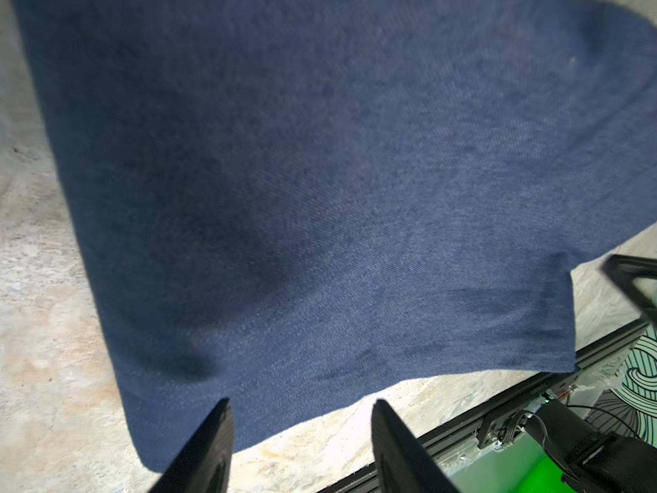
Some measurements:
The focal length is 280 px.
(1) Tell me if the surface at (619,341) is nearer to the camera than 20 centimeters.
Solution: no
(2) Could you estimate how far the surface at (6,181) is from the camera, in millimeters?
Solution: about 88 millimeters
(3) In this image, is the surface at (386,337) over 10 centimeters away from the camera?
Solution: yes
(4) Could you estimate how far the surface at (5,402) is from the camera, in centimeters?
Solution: about 11.5 centimeters
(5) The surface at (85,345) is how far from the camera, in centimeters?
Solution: about 12.2 centimeters
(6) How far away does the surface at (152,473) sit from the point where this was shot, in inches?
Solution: about 6.8 inches
